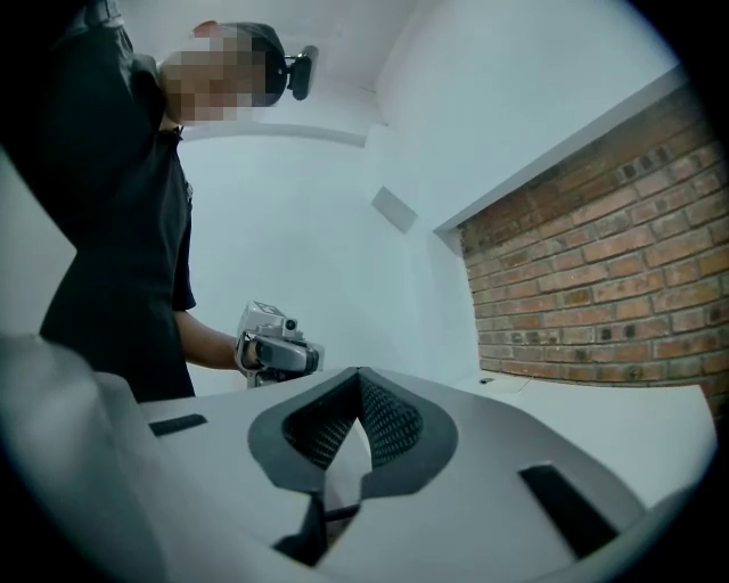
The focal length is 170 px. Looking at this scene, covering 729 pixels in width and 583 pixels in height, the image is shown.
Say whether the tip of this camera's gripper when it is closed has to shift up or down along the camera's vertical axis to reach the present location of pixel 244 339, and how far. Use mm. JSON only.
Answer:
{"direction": "down", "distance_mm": 32}

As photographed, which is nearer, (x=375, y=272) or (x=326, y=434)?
(x=326, y=434)

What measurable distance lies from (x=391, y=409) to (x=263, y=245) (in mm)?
747

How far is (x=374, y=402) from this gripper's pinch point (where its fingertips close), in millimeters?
27

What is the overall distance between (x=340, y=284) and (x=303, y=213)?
0.37m

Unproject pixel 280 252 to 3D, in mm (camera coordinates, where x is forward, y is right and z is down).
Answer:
(661, -342, -143)

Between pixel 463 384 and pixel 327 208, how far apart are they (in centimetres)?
97.5

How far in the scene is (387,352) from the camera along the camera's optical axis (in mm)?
710

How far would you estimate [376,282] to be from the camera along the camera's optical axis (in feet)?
2.52

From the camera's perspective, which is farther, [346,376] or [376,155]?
[376,155]

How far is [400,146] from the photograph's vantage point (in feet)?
2.80

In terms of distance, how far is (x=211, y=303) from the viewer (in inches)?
20.60

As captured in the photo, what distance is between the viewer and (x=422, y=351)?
747 millimetres

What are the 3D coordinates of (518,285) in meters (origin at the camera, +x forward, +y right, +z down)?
(0.508, 0.574, -0.005)

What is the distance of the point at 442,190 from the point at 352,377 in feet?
2.63

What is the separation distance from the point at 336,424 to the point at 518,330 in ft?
2.40

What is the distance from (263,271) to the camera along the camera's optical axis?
0.62 meters

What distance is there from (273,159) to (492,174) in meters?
1.01

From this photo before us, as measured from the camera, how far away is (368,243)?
805mm

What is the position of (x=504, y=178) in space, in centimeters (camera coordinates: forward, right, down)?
(39.7, 44.2, -34.3)

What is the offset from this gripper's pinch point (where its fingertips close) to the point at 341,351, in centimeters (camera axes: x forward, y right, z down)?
(54.6, -8.3, 20.3)

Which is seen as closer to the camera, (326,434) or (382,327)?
(326,434)

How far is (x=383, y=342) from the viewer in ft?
2.34

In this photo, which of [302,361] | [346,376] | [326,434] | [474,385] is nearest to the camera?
[326,434]

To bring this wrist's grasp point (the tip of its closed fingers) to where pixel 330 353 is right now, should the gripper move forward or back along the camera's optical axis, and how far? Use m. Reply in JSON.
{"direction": "forward", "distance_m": 0.532}

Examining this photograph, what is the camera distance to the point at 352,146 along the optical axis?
941mm

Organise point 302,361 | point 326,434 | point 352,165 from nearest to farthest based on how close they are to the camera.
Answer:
point 326,434 → point 302,361 → point 352,165
